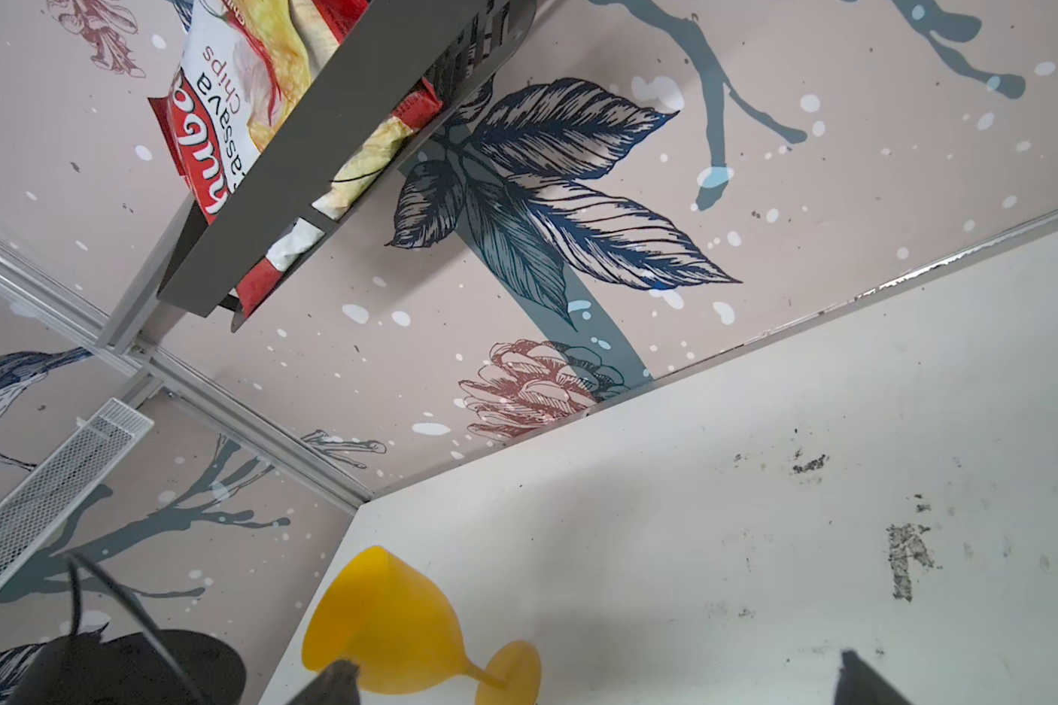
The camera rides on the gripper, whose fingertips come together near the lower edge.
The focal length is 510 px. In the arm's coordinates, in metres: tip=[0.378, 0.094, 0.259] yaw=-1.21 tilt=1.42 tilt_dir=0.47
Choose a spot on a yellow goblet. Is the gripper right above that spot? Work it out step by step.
Yellow goblet: at (382, 622)
Going straight down, the gripper lands: below the image
Error right in the image ≈ -0.235 m
Error up in the image ≈ 0.134 m
Image right, in the arm's axes = (cos(yaw), sin(yaw)) = (cos(-1.21), sin(-1.21)) = (0.353, -0.936)
Image up, in the arm's axes = (-sin(yaw), cos(yaw)) = (0.936, 0.353)
Move = error right · image right + error up · image up = -0.235 · (0.353, -0.936) + 0.134 · (0.936, 0.353) = (0.042, 0.267) m
Target = tip + move = (0.378, 0.094) + (0.042, 0.267) = (0.420, 0.361) m
Distance to move = √(0.042² + 0.267²) = 0.270 m
Lined up (within 0.02 m)? 0.270 ≥ 0.02, so no
